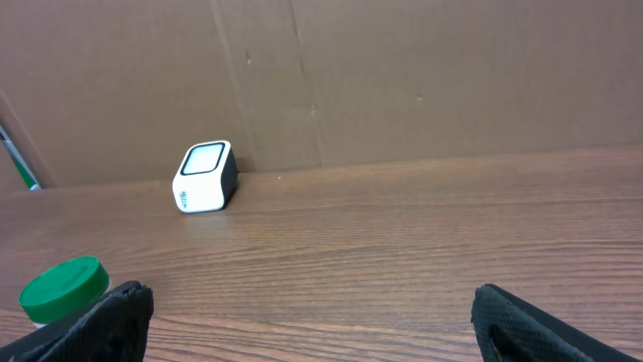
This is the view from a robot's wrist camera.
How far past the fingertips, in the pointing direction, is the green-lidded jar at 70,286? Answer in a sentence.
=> The forward distance from the fingertips along the gripper's pointing direction to the green-lidded jar at 70,286 is 15.6 cm.
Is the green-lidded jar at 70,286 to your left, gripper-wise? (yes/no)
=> yes
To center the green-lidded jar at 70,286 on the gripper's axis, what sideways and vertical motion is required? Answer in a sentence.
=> The sideways and vertical offset from the gripper's axis to the green-lidded jar at 70,286 is 22.9 cm left and 14.2 cm down.
